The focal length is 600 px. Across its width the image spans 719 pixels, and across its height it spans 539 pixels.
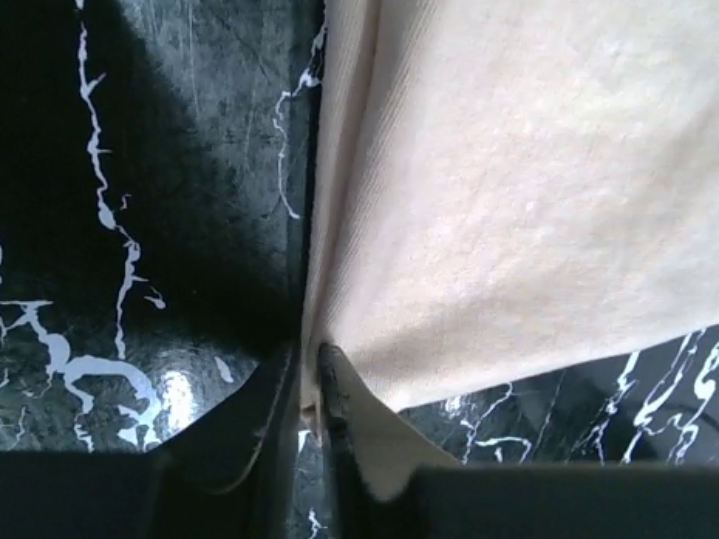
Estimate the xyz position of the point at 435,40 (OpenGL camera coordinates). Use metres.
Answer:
(0.014, 0.044, -0.117)

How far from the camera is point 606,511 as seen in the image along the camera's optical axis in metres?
0.033

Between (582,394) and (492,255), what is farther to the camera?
(582,394)

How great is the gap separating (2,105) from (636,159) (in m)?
0.148

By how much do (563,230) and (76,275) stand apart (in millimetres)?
121

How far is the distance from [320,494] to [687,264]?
13.6cm

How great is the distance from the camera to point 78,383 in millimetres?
124

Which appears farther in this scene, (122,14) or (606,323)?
(606,323)

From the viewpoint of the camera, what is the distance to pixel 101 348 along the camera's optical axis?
122mm

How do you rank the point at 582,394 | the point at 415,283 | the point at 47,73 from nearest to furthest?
the point at 47,73
the point at 415,283
the point at 582,394

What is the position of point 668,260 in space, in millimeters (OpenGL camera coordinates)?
(93, 3, -188)

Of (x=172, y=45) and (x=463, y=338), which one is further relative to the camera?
(x=463, y=338)

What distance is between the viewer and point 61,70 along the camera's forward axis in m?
0.092

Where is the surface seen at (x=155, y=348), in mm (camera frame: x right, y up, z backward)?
(-45, -17, -130)

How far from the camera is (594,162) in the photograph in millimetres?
157

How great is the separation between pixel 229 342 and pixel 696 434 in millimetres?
317

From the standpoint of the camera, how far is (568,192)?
0.520 ft

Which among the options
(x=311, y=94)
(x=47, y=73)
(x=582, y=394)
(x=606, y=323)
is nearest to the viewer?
(x=47, y=73)

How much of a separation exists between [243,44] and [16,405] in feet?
0.282

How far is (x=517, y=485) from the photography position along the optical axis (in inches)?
1.30

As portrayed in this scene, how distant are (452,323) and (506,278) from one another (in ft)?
0.062

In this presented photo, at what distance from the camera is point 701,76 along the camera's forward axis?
0.158 meters

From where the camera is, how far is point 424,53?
11.7 cm
